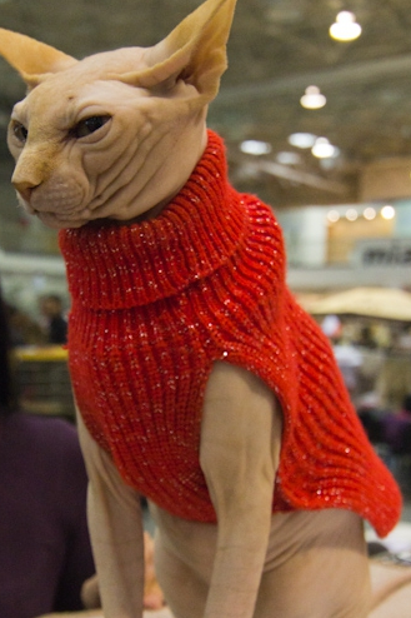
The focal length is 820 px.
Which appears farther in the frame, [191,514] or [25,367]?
[25,367]

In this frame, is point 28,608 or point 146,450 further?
point 28,608

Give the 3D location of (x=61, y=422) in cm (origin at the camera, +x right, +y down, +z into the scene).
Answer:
(-26, 20, 146)

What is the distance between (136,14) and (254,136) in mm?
1018

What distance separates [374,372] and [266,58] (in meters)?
2.28

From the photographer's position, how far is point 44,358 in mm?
2136

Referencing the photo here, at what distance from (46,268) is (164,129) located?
41.6 inches

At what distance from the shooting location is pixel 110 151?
720 mm

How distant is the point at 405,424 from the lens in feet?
15.4

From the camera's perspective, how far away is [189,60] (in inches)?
29.8

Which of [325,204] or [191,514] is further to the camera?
[325,204]

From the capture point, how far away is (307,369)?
90 cm

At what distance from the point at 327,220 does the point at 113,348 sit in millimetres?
4765

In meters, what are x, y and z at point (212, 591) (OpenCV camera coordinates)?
(0.01, 0.28, 0.80)

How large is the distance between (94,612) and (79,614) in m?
0.03

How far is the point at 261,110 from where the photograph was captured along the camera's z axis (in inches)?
213

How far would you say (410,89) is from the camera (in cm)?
581

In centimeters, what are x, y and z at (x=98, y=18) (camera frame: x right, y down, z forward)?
(-67, -179, 517)

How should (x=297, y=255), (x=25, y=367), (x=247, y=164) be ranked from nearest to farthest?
(x=25, y=367)
(x=297, y=255)
(x=247, y=164)

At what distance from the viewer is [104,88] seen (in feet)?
2.43

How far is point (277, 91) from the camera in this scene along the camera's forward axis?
5671 millimetres

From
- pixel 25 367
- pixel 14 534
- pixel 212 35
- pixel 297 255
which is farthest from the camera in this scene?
pixel 297 255

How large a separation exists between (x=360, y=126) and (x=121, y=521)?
5938 millimetres
